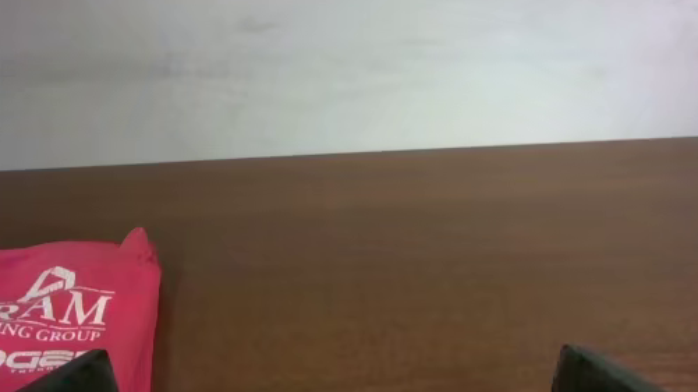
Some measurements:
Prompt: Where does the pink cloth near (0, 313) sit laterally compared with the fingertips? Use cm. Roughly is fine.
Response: 22 cm to the left to line up with the pink cloth near (0, 313).

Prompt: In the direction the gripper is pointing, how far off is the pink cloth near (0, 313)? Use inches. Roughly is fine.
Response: Looks like 7 in.

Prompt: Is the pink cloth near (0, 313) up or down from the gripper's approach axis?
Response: For pointing at the pink cloth near (0, 313), the required vertical shift in gripper coordinates is down.

